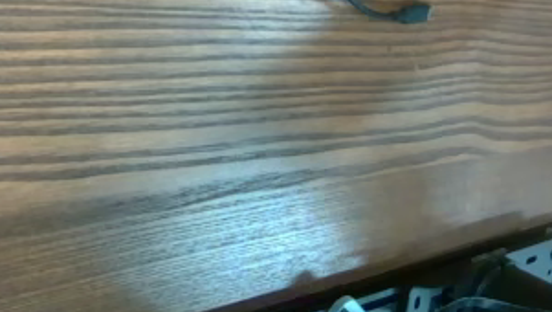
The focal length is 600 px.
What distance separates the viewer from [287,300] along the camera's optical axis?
16.24 inches

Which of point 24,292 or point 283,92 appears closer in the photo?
point 24,292

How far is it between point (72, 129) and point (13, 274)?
80 millimetres

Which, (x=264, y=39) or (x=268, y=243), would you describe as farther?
(x=268, y=243)

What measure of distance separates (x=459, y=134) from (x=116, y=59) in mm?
289

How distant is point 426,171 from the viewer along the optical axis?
0.46m

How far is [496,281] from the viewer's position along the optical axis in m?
0.49

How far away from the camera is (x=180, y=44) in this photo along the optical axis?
309 millimetres

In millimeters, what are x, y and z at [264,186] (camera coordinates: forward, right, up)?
(372, -8, -18)

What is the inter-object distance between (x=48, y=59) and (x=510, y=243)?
44.1cm

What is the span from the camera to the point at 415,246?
1.585ft

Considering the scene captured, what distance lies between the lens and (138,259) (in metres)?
0.33

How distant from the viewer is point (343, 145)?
40.3 cm

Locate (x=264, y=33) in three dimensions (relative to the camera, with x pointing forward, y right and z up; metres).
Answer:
(0.339, -0.007, 0.070)

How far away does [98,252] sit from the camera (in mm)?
314

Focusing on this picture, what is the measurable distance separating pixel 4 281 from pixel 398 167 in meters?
0.28

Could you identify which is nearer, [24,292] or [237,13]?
[24,292]

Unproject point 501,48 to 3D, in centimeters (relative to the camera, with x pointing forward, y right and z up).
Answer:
(47.6, 17.2, 8.3)

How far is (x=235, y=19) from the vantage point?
12.76 inches

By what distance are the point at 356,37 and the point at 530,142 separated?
0.780 ft

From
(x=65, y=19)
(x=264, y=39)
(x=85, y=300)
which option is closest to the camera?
(x=65, y=19)

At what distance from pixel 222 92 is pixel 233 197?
6.6cm

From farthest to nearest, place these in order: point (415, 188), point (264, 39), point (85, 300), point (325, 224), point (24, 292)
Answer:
point (415, 188) > point (325, 224) > point (264, 39) > point (85, 300) > point (24, 292)
